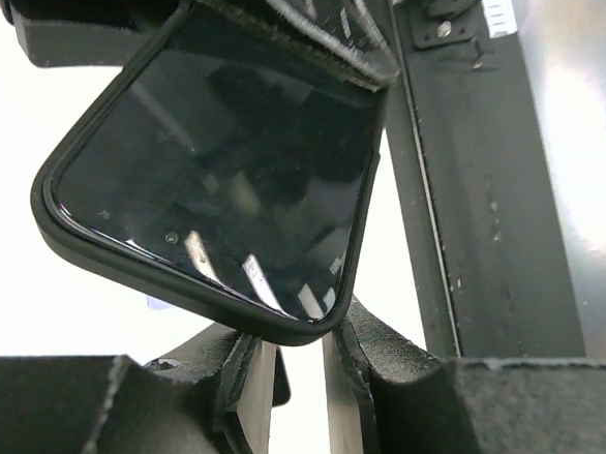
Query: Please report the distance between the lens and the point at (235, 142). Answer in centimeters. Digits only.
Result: 11.3
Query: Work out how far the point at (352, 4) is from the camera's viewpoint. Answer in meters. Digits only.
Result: 0.150
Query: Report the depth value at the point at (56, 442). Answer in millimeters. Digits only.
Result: 30
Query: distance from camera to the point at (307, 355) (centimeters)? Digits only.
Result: 42.7
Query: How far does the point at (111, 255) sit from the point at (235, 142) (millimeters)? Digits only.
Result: 47
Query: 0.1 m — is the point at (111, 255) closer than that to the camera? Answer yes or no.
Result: yes
